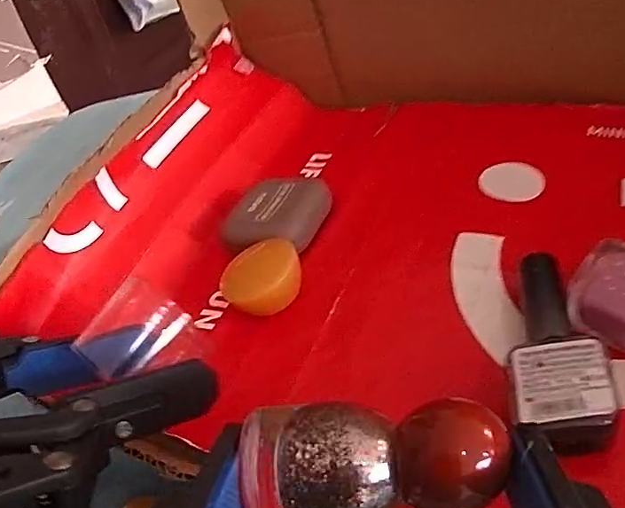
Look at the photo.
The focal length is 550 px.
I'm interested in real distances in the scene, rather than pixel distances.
From the spot at pixel (x=182, y=329) to the spot at pixel (x=325, y=443) it is 3.9 in.
The real-world distance between the spot at pixel (x=417, y=314) and the spot at pixel (x=250, y=376) is approximately 2.8 in.
The spot at pixel (x=182, y=329) sits 7.3 in from the camera.
Of the spot at pixel (x=597, y=334) and the spot at pixel (x=325, y=443), nearest the camera position is the spot at pixel (x=325, y=443).
The z-distance from the camera to the spot at pixel (x=417, y=314) is 8.3 in.
The spot at pixel (x=250, y=376) is at a depth of 8.5 in.
